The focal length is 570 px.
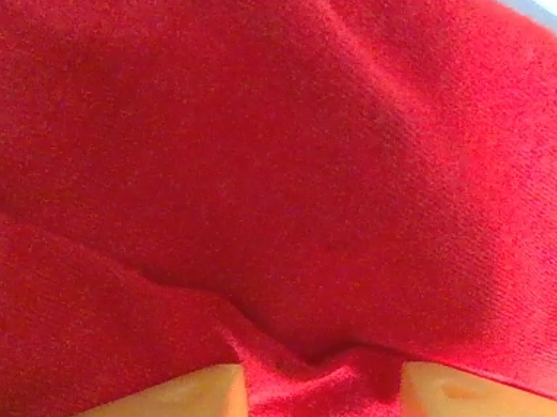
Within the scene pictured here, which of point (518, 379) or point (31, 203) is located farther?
point (518, 379)

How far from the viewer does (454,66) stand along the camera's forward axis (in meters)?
0.084

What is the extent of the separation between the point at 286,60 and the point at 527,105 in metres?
0.041

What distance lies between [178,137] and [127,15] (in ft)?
0.057

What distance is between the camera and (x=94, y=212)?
0.081 m

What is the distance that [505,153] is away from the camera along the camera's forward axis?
90mm

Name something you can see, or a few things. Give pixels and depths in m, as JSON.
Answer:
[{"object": "shirt", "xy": [321, 397], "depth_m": 0.094}]

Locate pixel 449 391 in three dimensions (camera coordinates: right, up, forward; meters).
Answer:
(0.024, -0.025, 0.078)

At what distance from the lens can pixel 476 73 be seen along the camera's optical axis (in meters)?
0.085

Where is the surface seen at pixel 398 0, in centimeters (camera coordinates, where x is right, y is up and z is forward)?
(1.7, 3.0, 8.0)

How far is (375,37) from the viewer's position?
0.268ft

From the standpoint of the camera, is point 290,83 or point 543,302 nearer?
point 290,83

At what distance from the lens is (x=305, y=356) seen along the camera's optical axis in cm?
9.4

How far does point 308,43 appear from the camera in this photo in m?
0.076

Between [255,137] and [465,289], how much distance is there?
0.042 m

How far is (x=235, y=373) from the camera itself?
3.47 inches

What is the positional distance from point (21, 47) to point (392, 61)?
0.166 feet
